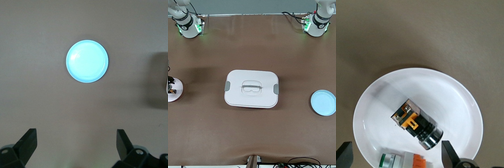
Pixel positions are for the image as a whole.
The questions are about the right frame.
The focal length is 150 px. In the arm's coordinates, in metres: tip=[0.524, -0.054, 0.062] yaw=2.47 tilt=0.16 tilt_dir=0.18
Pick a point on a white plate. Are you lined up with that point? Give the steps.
White plate: at (452, 95)
Where the gripper would land: (401, 127)
Error right in the image ≈ 0.070 m
Error up in the image ≈ 0.036 m
Image right, in the arm's axes = (cos(yaw), sin(yaw)) = (cos(2.47), sin(2.47)) = (-0.783, 0.622)
Image up, in the arm's axes = (-sin(yaw), cos(yaw)) = (-0.622, -0.783)
Move = error right × image right + error up × image up = 0.070 × (-0.783, 0.622) + 0.036 × (-0.622, -0.783) = (-0.077, 0.015) m
New position = tip + move = (0.524, -0.054) + (-0.077, 0.015) = (0.447, -0.039) m
Length of the move = √((-0.077)² + 0.015²) = 0.078 m
Lined up (within 0.02 m)? 0.078 ≥ 0.02, so no
